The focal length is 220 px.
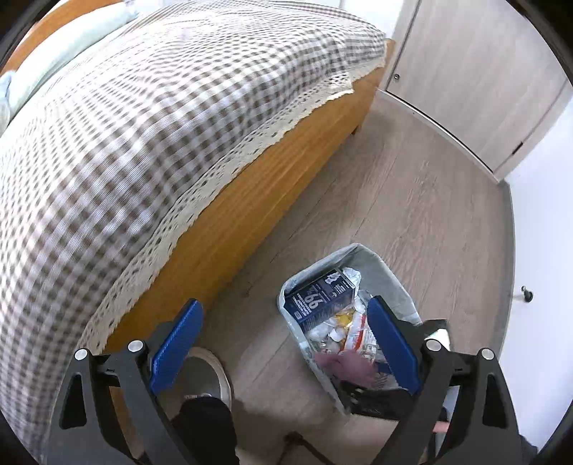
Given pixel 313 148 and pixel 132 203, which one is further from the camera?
pixel 313 148

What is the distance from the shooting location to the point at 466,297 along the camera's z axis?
0.49 metres

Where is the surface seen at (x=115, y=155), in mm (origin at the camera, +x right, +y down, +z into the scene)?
(-95, -47, 90)

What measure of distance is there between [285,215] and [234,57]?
0.44 m

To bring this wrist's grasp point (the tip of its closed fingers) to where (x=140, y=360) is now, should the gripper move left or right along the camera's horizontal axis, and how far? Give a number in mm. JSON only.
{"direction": "left", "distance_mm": 51}

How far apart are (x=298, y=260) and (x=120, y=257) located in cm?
42.8

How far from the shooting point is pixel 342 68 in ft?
0.72

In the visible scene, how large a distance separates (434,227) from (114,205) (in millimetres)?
761

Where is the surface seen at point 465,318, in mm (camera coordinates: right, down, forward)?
(548, 238, 467)

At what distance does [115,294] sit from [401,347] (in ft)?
0.56

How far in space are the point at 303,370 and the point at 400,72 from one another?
1299 mm

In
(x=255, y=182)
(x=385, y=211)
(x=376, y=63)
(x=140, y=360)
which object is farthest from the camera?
(x=385, y=211)

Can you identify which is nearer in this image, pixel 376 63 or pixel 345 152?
pixel 376 63

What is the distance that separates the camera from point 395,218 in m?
0.59

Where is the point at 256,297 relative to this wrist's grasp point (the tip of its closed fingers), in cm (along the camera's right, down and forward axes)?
(-6.0, 9.2, 34.3)

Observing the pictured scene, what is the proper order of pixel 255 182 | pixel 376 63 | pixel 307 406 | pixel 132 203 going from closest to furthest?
1. pixel 132 203
2. pixel 255 182
3. pixel 376 63
4. pixel 307 406

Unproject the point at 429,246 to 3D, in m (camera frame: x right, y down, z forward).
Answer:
(0.435, 0.021, 0.558)

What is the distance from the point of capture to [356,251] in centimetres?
38.5

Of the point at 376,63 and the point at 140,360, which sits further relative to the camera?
the point at 376,63

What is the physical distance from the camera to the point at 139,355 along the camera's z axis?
0.06 meters

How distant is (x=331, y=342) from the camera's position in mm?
389

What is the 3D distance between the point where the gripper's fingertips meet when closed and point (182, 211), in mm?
93

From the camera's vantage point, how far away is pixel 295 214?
56.1 centimetres

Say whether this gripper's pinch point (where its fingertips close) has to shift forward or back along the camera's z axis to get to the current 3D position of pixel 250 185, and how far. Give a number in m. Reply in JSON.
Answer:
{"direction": "forward", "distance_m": 0.102}

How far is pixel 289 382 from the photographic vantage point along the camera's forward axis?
1.333 feet

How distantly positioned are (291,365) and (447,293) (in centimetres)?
47.9

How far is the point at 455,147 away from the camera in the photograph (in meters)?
0.83
